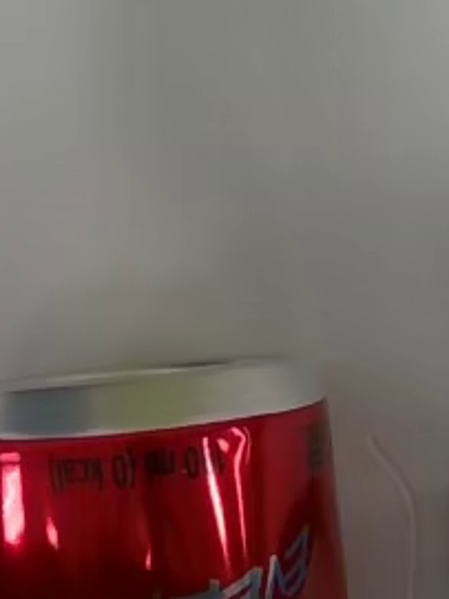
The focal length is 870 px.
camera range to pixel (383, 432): 145 millimetres
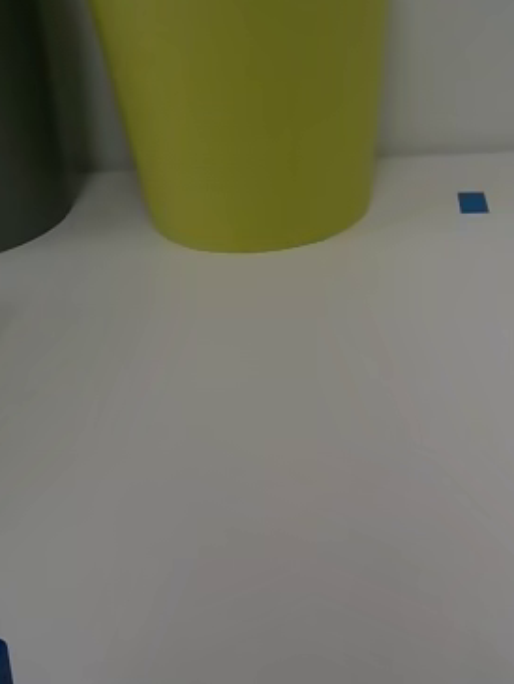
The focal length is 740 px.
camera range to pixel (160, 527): 281 millimetres
